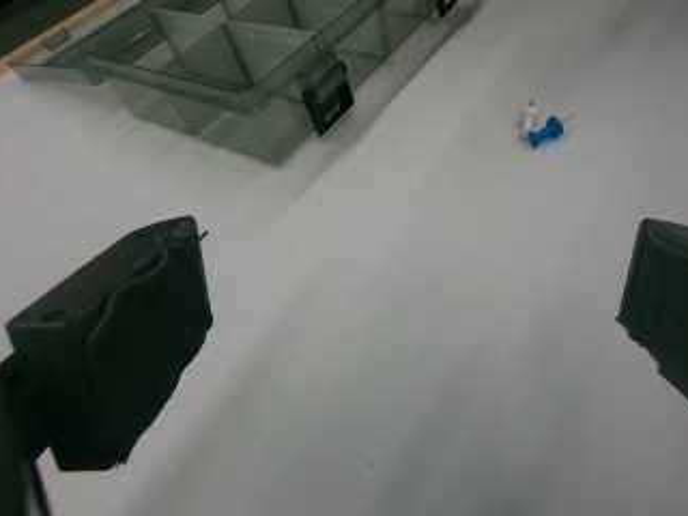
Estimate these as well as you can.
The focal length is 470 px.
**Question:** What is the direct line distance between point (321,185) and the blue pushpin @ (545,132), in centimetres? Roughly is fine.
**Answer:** Measured in 3D, the distance from point (321,185) to the blue pushpin @ (545,132) is 10 centimetres.

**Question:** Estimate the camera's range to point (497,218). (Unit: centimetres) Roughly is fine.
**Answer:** The z-distance from the camera to point (497,218) is 18 centimetres.

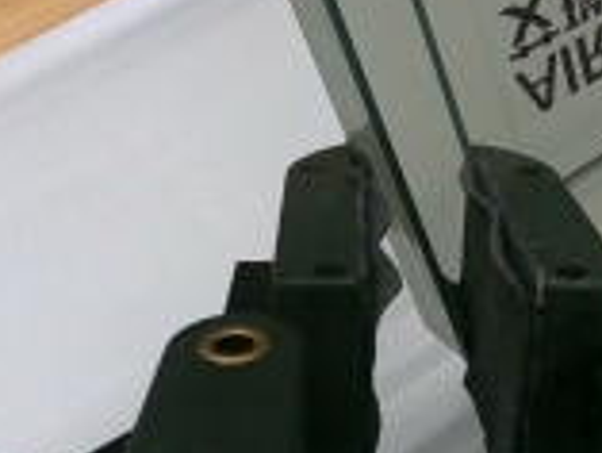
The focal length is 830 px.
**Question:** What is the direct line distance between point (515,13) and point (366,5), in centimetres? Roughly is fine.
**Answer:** Measured in 3D, the distance from point (515,13) to point (366,5) is 2 centimetres.

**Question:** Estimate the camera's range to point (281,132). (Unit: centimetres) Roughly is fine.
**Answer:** The z-distance from the camera to point (281,132) is 19 centimetres.

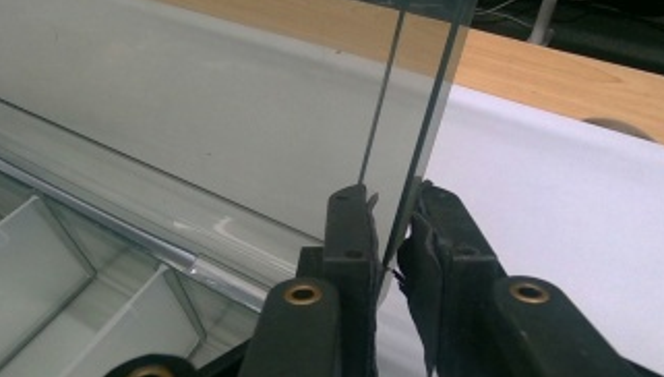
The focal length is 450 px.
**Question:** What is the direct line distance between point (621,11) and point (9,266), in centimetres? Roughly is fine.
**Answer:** Measured in 3D, the distance from point (621,11) to point (9,266) is 195 centimetres.

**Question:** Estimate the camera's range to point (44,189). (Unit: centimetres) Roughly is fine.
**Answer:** The z-distance from the camera to point (44,189) is 13 centimetres.

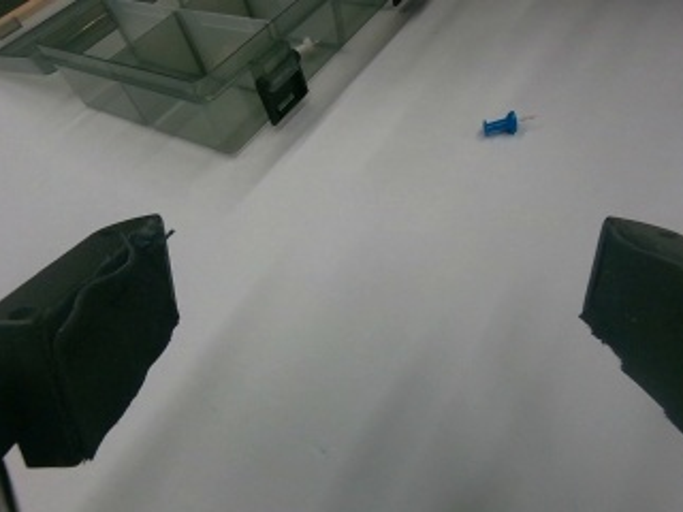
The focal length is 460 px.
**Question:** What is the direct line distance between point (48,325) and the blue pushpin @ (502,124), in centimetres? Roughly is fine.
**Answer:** Measured in 3D, the distance from point (48,325) to the blue pushpin @ (502,124) is 19 centimetres.

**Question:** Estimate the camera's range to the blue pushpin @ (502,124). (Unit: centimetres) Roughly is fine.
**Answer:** The z-distance from the camera to the blue pushpin @ (502,124) is 20 centimetres.

